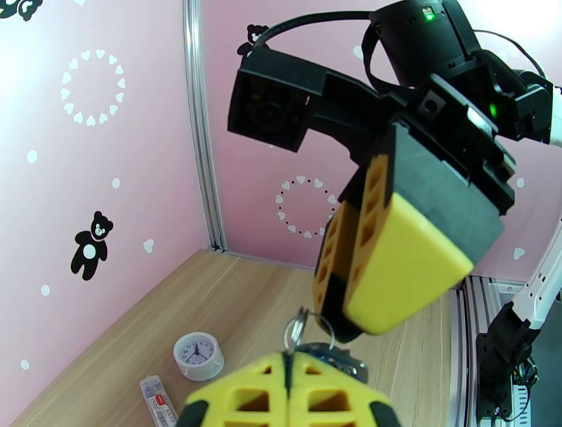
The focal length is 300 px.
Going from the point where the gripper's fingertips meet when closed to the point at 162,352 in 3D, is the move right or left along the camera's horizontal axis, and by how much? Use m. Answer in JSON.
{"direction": "left", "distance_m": 0.248}

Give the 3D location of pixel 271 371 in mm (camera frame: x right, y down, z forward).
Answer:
(-5, 44, 77)

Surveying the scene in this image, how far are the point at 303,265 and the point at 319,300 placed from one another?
72.7 centimetres

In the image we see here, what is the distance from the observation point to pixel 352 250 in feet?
0.422

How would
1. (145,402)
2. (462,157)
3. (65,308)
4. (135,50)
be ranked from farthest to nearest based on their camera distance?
(135,50) → (65,308) → (145,402) → (462,157)

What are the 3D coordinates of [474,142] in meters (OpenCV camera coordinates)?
(0.075, -0.031, 0.097)

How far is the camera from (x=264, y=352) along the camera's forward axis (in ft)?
1.635

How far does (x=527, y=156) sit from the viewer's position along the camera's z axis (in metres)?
0.468

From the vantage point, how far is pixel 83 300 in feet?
1.619

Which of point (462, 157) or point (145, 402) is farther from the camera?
point (145, 402)

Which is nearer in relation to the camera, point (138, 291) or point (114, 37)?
point (114, 37)

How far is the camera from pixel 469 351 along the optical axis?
1.406 feet

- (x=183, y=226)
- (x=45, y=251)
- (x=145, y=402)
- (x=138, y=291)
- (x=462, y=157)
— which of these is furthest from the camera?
(x=183, y=226)

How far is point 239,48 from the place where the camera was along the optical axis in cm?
65.0

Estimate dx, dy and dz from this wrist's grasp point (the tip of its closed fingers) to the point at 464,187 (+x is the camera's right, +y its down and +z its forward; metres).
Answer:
(0.061, -0.060, 0.001)

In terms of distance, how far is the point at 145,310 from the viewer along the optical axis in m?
0.610

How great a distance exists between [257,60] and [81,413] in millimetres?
593

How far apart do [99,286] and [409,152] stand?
66.2cm

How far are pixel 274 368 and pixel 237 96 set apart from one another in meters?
0.112

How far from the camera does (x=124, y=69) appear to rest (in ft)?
1.717

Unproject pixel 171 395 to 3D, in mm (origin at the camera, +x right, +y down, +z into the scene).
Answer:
(-200, 299, 402)

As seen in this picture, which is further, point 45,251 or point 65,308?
point 65,308

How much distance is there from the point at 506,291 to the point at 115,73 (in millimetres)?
1059

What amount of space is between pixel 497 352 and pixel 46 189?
84.5cm

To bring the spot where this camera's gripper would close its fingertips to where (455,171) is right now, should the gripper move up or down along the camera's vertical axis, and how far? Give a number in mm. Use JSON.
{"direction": "up", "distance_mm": 66}

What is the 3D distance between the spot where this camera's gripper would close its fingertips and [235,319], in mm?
528

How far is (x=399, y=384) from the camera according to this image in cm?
40.1
